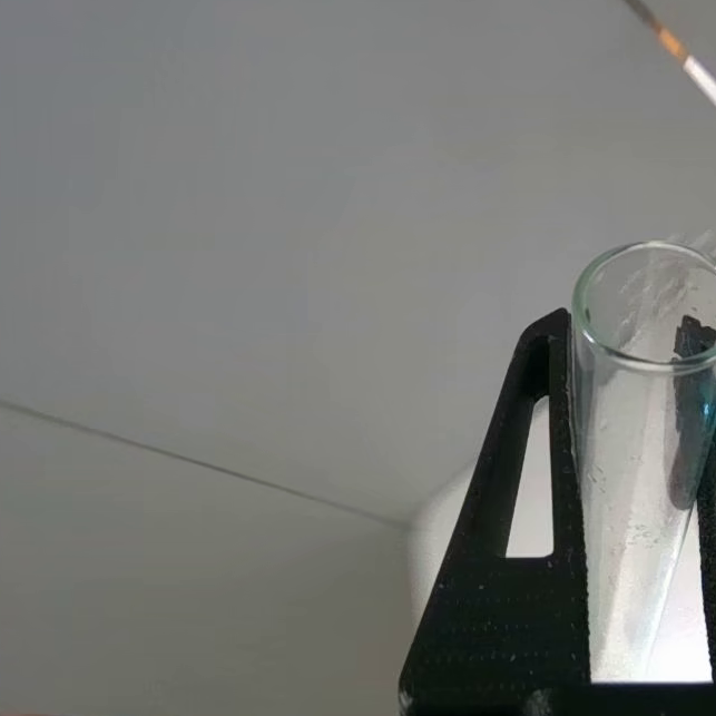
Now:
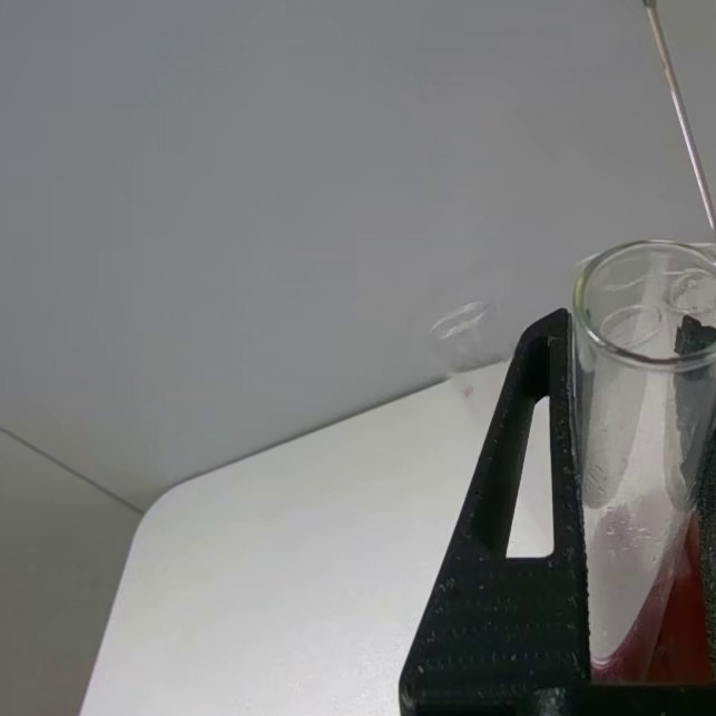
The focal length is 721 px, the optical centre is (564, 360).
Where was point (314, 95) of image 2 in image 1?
[432, 185]
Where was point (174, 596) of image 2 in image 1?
hidden
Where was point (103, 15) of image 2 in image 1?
[284, 191]
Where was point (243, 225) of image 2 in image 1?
[414, 293]
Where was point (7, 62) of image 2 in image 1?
[239, 245]
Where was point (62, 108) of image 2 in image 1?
[278, 260]
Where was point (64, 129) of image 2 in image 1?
[283, 274]
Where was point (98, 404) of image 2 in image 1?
[358, 453]
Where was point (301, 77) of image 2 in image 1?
[420, 177]
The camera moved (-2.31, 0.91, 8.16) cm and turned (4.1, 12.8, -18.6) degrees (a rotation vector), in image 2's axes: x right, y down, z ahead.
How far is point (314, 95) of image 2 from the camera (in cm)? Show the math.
In image 1: (432, 185)
Lens distortion: small
Without the rotation = (432, 185) rotated by (-4.1, -12.8, 18.6) degrees = (321, 169)
Shift in y = 169 - 95 = 74 px
Pixels from centre = 169 - 360 = -191 px
Depth = (focal length · move down - pixels from centre · move ahead) / shift = (721 · 0.91 - (-191) · 8.16) / 74 = (656.11 - (-1558.56)) / 74 = 2214.67 / 74 = 29.9 cm
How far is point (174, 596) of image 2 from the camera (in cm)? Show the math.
In image 1: hidden, so can't triangulate
Depth ≈ 39.4 cm
